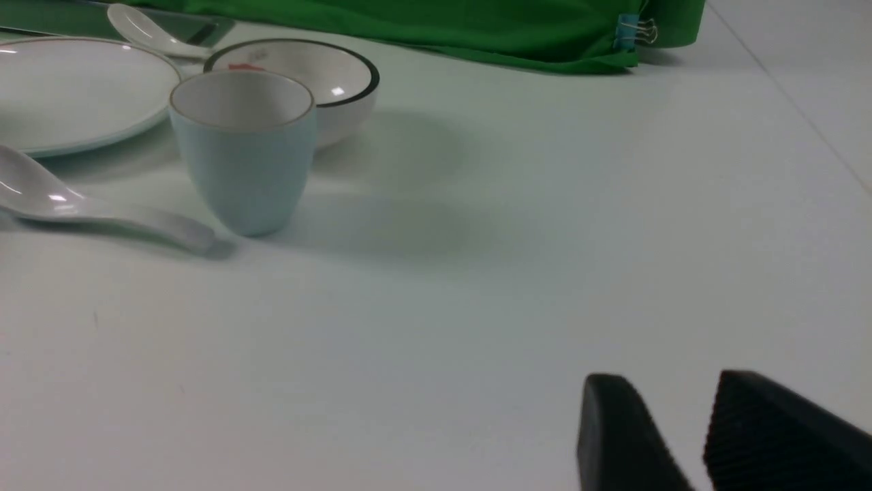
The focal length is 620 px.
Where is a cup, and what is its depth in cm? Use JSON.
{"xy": [242, 157], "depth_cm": 30.7}
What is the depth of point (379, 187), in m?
0.40
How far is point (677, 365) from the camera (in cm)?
31.7
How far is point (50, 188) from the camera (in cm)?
34.8
